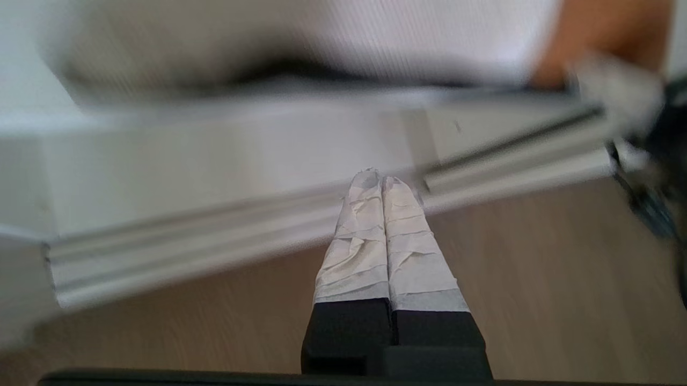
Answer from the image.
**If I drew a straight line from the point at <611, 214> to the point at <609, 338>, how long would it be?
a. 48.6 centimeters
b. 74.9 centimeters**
a. 48.6 centimeters

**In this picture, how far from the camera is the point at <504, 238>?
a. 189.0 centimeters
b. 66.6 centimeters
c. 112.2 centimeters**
c. 112.2 centimeters

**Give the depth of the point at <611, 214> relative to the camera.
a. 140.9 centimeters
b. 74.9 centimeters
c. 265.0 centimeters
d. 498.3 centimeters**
a. 140.9 centimeters

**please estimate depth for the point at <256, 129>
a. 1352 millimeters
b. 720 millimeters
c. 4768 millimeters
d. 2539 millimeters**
b. 720 millimeters

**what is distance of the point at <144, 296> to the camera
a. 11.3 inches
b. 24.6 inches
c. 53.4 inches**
b. 24.6 inches

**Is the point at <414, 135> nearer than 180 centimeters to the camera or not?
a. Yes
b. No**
a. Yes

